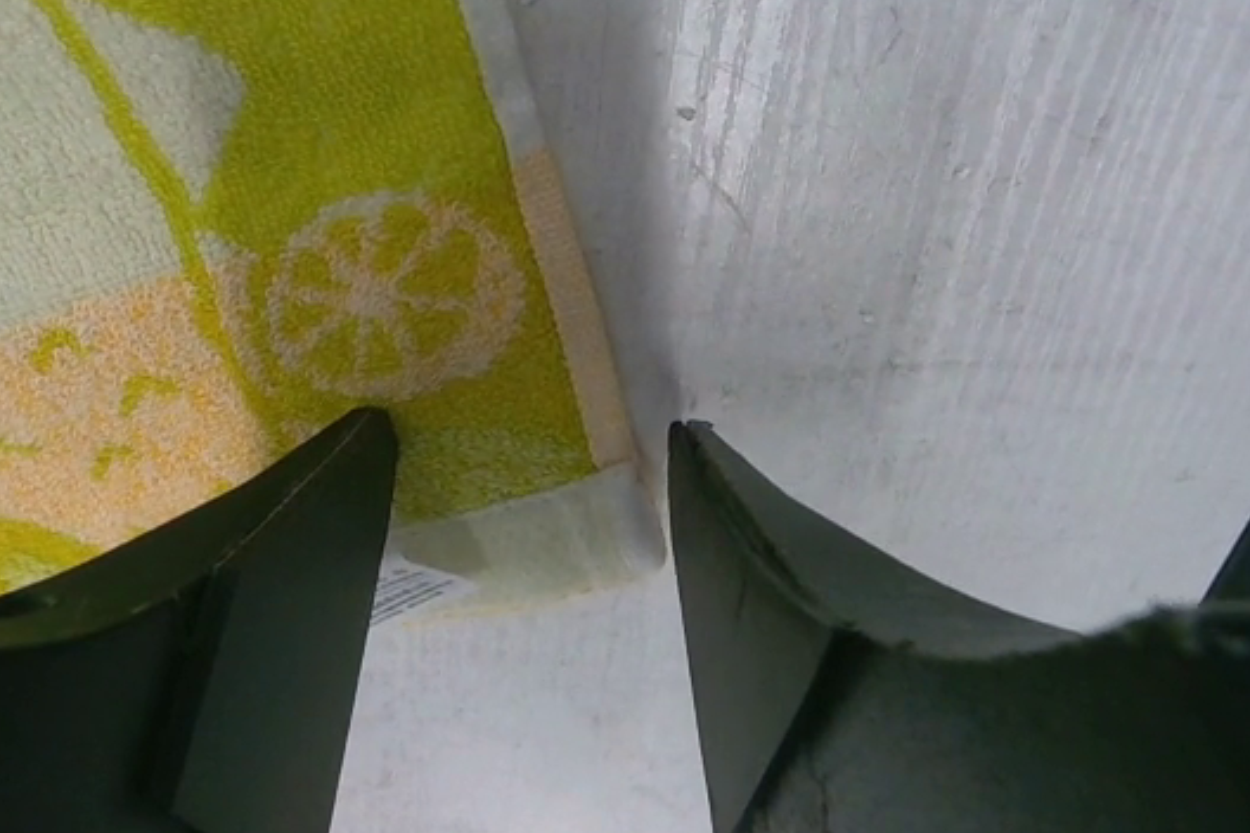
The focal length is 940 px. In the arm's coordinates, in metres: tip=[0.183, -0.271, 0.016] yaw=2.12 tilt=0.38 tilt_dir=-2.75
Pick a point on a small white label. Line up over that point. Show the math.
Small white label: at (408, 590)
Spot straight below the gripper: (527, 425)
Error right in the picture ≈ -0.022 m
Error up in the picture ≈ -0.036 m
Picture right, in the arm's axes = (cos(yaw), sin(yaw)) = (cos(2.12), sin(2.12)) = (-0.522, 0.853)
Picture up, in the arm's axes = (-sin(yaw), cos(yaw)) = (-0.853, -0.522)
Move = error right * picture right + error up * picture up = -0.022 * (-0.522, 0.853) + (-0.036) * (-0.853, -0.522) = (0.042, 0.000) m
Goal = tip + move = (0.183, -0.271) + (0.042, 0.000) = (0.225, -0.271) m
Distance to move = sqrt(0.042^2 + 0.000^2) = 0.042 m
Lined up before the move (within 0.02 m)? 0.042 >= 0.02, so no
